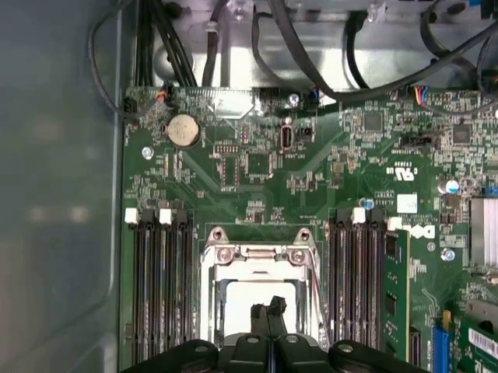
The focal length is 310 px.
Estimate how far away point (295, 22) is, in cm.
21.8
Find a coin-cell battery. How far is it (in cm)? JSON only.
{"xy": [184, 130], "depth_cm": 19.7}
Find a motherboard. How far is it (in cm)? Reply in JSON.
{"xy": [256, 166], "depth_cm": 20.2}
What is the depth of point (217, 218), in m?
0.201
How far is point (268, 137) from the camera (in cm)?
20.3
